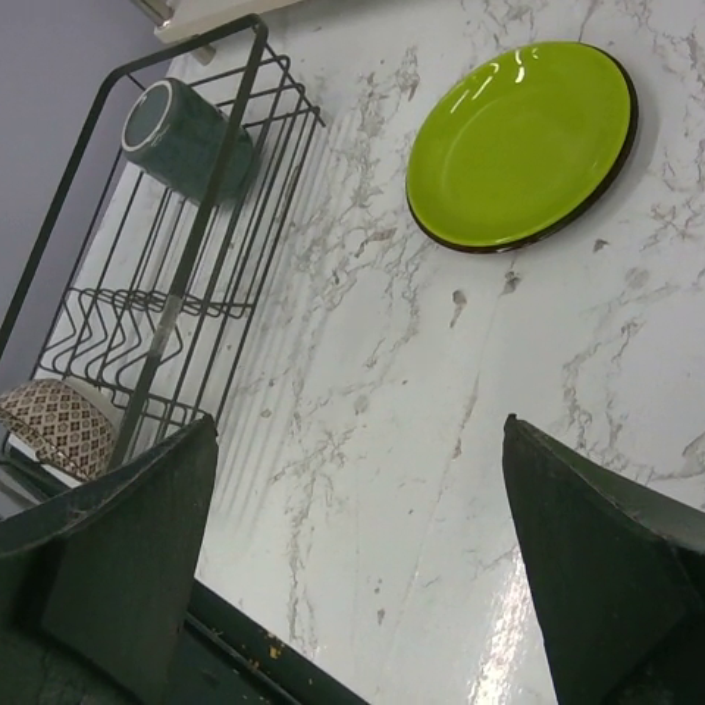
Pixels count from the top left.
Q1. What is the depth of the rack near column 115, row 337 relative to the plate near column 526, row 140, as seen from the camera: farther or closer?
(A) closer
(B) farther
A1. B

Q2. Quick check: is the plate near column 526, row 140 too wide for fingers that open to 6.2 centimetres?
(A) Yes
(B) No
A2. A

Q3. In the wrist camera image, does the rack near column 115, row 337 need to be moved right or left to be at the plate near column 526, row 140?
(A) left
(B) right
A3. B

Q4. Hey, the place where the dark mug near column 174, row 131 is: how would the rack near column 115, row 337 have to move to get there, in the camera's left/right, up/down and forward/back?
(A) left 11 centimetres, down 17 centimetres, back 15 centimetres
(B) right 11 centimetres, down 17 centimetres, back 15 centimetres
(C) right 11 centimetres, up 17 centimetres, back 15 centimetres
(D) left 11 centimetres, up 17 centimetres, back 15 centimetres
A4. C

